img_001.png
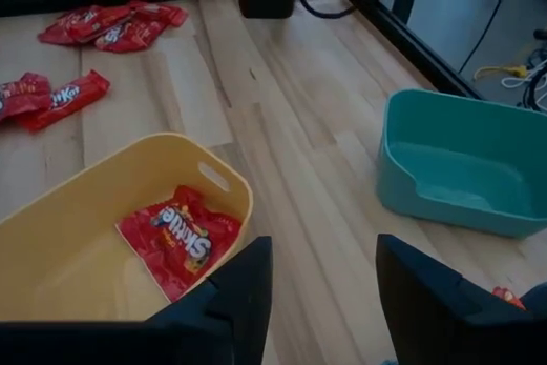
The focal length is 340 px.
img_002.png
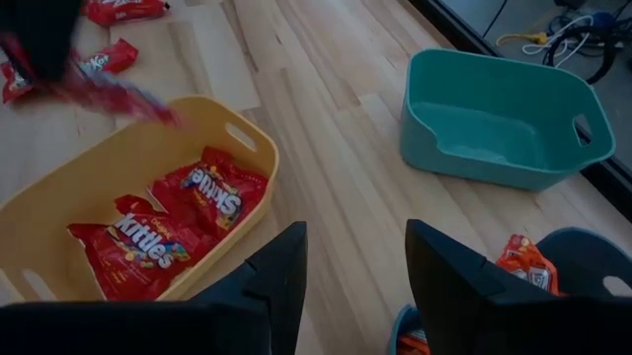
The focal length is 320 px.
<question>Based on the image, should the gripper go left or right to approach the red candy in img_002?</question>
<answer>Left</answer>
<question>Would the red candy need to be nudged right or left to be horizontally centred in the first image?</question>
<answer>Right</answer>
